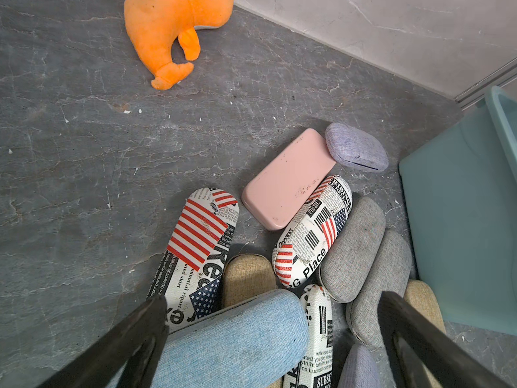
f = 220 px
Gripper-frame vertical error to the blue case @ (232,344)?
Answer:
9.4 cm down
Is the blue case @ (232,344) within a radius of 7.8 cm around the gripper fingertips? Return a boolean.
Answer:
False
